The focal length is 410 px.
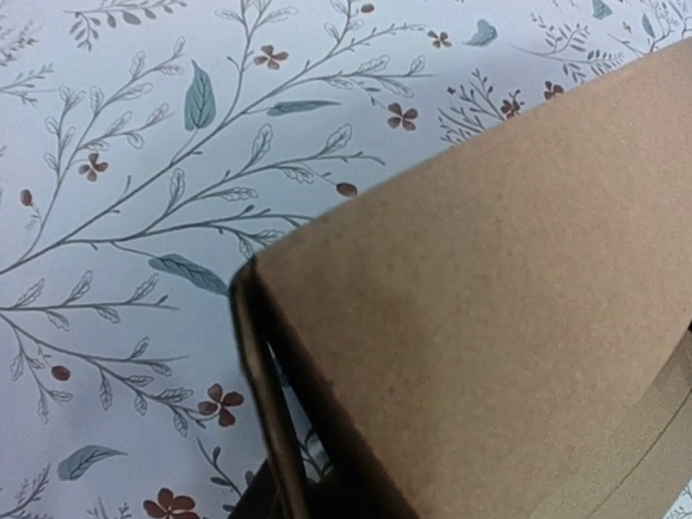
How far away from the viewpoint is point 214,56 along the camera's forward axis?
0.507 ft

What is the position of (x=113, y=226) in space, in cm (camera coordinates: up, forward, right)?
(1.2, 13.4, -8.6)

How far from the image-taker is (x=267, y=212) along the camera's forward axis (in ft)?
0.477

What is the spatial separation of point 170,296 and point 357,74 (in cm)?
11.9

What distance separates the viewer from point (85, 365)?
123 mm

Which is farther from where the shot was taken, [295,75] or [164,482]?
[295,75]

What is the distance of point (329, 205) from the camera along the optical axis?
0.150m

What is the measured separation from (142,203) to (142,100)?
4.6 centimetres

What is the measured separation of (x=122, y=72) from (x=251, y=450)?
162 mm

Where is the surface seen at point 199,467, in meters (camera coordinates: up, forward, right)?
(-0.073, 0.124, -0.051)

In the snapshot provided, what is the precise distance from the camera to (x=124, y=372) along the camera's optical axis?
0.126 m

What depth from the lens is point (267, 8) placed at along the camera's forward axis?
6.46 inches

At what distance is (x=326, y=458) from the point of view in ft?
0.427

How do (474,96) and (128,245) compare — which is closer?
(128,245)

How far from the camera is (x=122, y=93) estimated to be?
0.144 m

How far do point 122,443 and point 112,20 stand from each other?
0.185 meters

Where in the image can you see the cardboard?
(504,326)
